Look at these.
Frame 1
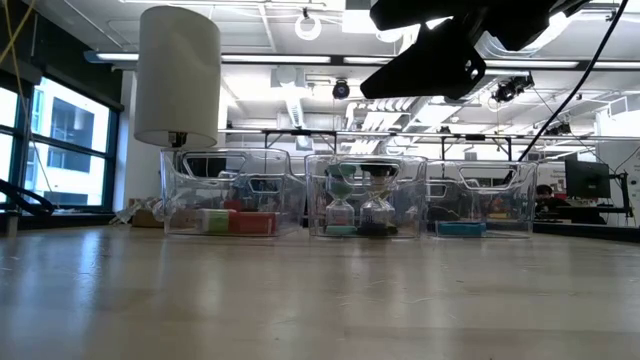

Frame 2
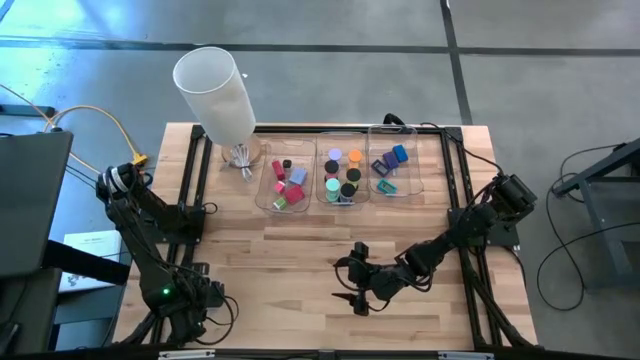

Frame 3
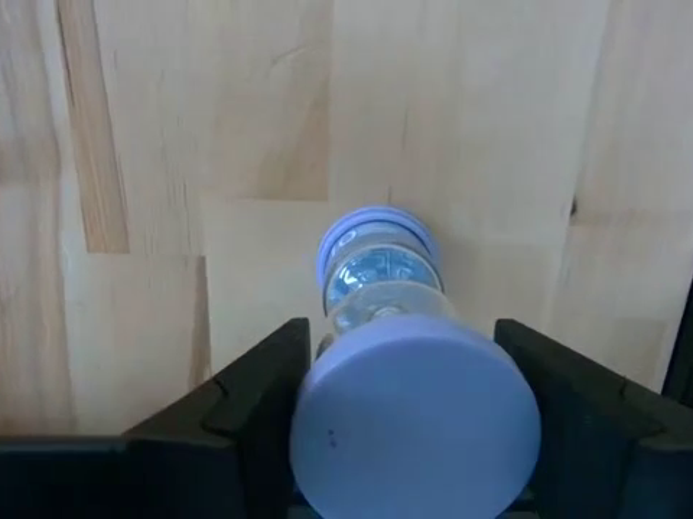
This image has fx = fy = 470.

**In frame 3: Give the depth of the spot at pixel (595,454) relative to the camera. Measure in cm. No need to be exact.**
6 centimeters

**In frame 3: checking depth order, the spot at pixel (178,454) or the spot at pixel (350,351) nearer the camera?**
the spot at pixel (178,454)

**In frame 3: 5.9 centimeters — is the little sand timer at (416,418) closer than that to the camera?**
no

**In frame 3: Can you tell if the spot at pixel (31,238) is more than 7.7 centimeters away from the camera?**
yes

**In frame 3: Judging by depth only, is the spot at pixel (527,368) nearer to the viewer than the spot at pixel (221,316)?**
yes

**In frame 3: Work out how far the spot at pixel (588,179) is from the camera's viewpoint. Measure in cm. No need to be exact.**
16 centimeters

